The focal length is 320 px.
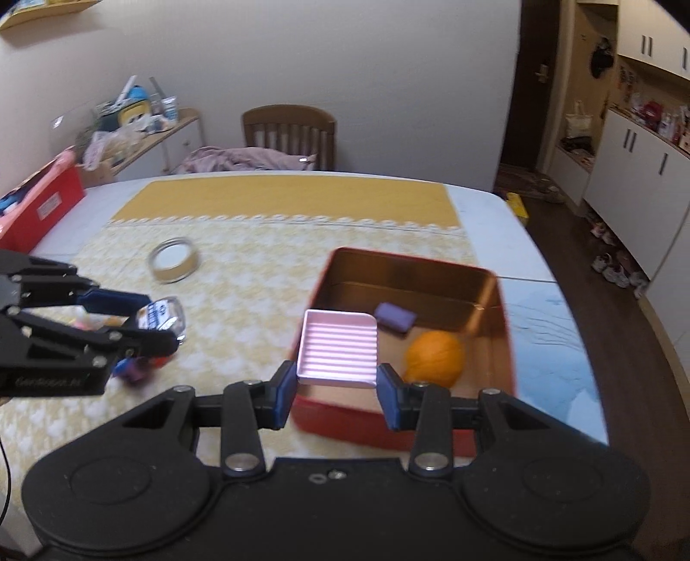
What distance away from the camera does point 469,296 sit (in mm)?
345

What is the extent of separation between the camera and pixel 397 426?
0.10 meters

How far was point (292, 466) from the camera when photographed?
55 millimetres

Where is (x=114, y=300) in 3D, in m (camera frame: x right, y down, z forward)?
(-0.152, 0.004, 0.181)

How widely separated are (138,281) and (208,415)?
40.9 cm

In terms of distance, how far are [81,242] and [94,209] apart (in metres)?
0.15

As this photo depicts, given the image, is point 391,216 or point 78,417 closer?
point 78,417

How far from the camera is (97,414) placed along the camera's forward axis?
0.25m

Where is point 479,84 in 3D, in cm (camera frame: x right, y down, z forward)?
(54.8, -81.3, 96.1)

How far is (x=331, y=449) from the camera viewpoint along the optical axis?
9.78 inches

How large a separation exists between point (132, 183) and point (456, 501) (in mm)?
896

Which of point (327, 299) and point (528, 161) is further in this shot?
point (528, 161)

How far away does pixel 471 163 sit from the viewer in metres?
1.20

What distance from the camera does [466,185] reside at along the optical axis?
4.191ft

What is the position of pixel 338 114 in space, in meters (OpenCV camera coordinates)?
(0.004, -0.705, 1.123)

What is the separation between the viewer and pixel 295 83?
1039 mm

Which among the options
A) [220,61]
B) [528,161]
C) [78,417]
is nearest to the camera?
[78,417]

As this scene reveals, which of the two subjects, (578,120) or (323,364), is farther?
(578,120)

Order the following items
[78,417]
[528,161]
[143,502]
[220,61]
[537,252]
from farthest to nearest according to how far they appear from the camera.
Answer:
[528,161]
[220,61]
[537,252]
[78,417]
[143,502]

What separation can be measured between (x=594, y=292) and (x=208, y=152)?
204.7 cm

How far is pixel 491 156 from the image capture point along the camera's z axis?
46.00 inches

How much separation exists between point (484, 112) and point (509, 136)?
178.9 centimetres

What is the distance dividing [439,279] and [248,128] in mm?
1152
